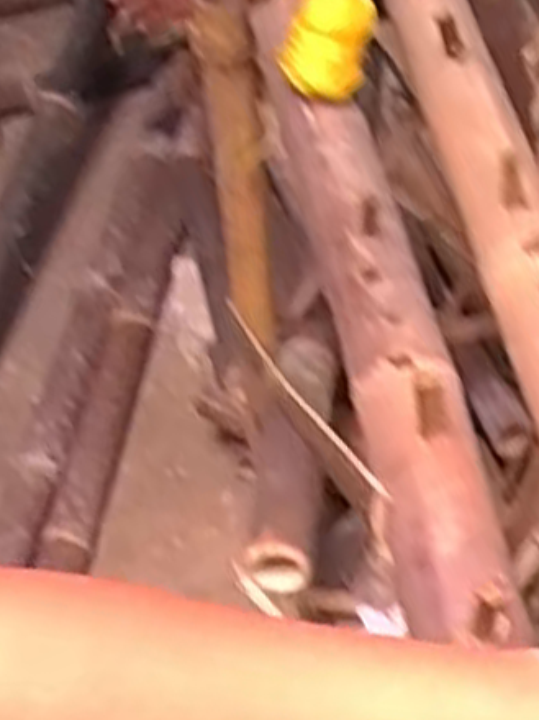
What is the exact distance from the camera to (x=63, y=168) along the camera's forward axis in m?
1.975

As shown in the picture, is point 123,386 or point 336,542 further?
point 123,386

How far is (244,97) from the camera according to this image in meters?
1.170

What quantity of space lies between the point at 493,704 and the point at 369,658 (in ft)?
0.165

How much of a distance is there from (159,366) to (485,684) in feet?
5.160

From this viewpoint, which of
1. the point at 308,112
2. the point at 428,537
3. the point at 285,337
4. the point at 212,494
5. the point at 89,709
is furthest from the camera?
the point at 212,494

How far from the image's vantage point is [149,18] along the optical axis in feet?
7.262

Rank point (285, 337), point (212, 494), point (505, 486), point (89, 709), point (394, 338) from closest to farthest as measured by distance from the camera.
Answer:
point (89, 709) → point (394, 338) → point (285, 337) → point (505, 486) → point (212, 494)

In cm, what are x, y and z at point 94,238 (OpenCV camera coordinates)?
(-32.1, -22.5, 219.7)

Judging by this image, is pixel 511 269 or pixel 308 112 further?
pixel 308 112

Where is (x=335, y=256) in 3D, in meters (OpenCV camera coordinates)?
(0.048, -0.075, 0.841)

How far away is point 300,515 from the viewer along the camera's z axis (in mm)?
1272

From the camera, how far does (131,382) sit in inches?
76.98

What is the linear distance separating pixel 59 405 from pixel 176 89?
2.602ft

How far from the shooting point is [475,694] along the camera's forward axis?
428 mm

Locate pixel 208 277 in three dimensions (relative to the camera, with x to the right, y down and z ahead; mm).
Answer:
(-101, -140, 2007)

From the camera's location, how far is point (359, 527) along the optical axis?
59.97 inches

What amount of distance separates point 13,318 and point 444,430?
1.375m

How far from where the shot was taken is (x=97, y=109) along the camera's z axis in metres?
2.430

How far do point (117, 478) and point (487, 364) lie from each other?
599 mm

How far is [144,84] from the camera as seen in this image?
2384 mm

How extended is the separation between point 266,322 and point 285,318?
0.065m
